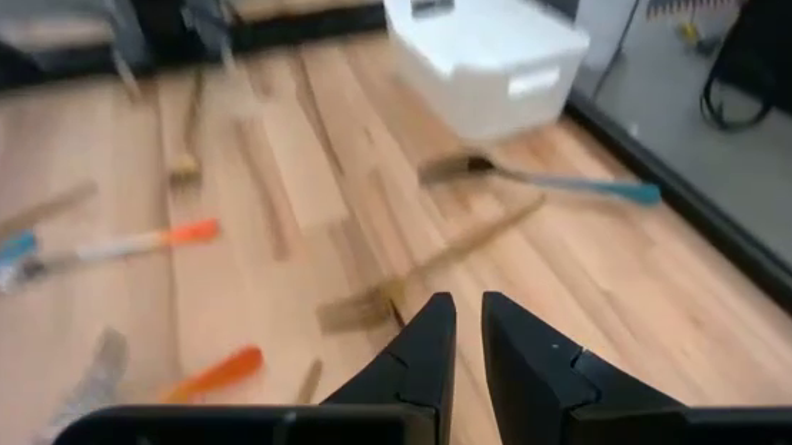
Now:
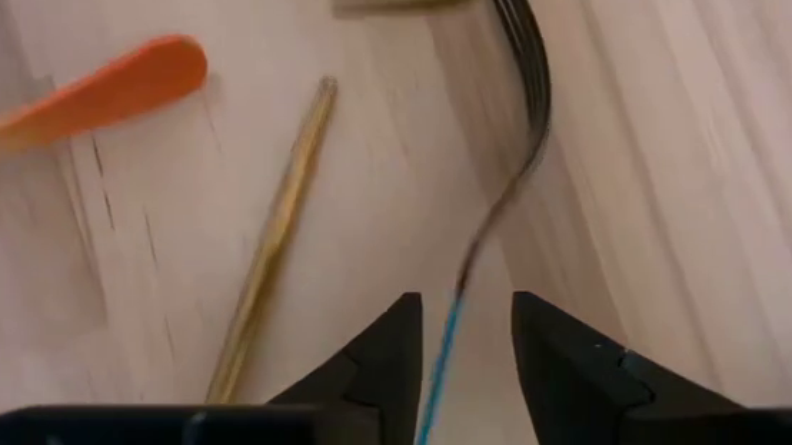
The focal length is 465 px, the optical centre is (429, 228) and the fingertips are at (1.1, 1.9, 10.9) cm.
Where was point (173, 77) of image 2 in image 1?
[247, 363]
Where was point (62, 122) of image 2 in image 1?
[195, 386]
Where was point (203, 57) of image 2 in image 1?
[261, 353]
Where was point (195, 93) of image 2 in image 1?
[256, 371]
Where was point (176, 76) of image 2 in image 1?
[248, 362]
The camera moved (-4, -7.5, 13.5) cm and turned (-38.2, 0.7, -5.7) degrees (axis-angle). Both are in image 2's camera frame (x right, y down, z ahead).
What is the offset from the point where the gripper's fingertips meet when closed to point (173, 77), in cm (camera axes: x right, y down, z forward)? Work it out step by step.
Match in image 1: (247, 363)
Lens distortion: small
Corrected for the turn = (247, 363) rotated by (38.2, -0.7, 5.7) degrees = (234, 19)
Disparity in x = 234 − 173 = 61 px
Pixels from centre = 234 − 429 = -195 px
Depth = (focal length × move right − pixels from centre × move ahead) / disparity = (465 × (-4) − (-195) × 13.5) / 61 = (-1860 − (-2632.5)) / 61 = 772.5 / 61 = 12.7 cm
Right of the camera = (x − centre x) × depth / focal length = (173 − 429) × 12.7 / 465 = -7.0 cm
Down from the camera = (y − centre y) × depth / focal length = (77 − 228) × 12.7 / 465 = -4.1 cm
Offset = (right, down, depth) − fingertips = (-7.0, -4.1, 12.7) − (1.1, 1.9, 10.9) = (-8.1, -6.0, 1.8) cm
If I closed now, would that point be between the fingertips? no
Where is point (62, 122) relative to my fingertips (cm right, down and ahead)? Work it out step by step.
Match in image 1: (195, 386)
Lens distortion: small
Corrected for the turn = (195, 386) rotated by (38.2, -0.7, 5.7) degrees = (184, 38)
Disparity in x = 184 − 62 = 122 px
Pixels from centre = 184 − 429 = -245 px
Depth = (focal length × move right − pixels from centre × move ahead) / disparity = (465 × (-4) − (-245) × 13.5) / 122 = (-1860 − (-3307.5)) / 122 = 1447.5 / 122 = 11.9 cm
Right of the camera = (x − centre x) × depth / focal length = (62 − 429) × 11.9 / 465 = -9.4 cm
Down from the camera = (y − centre y) × depth / focal length = (122 − 228) × 11.9 / 465 = -2.7 cm
Offset = (right, down, depth) − fingertips = (-9.4, -2.7, 11.9) − (1.1, 1.9, 10.9) = (-10.5, -4.6, 1.0) cm
If I closed now, would that point be between the fingertips? no
